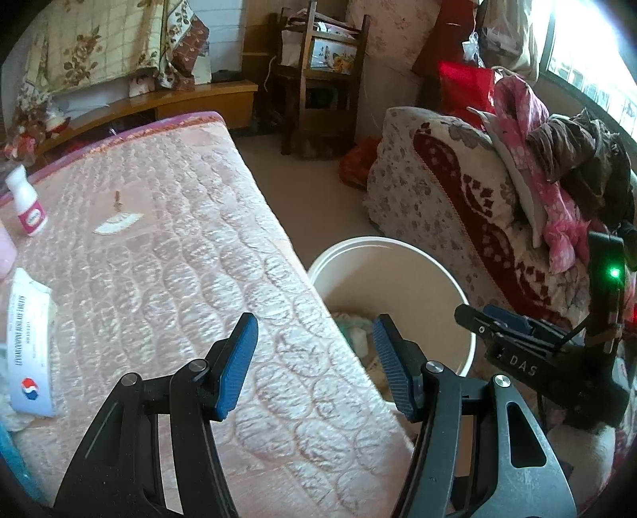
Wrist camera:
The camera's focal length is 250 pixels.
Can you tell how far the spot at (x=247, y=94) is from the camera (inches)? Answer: 41.1 inches
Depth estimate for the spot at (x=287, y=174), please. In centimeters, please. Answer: 117.2 centimeters
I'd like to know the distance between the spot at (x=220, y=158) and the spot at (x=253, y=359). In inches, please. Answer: 12.1 inches
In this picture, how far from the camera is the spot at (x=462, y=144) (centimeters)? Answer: 49.3 centimeters
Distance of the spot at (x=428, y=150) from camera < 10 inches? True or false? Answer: False
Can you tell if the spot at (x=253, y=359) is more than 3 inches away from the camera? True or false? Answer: True
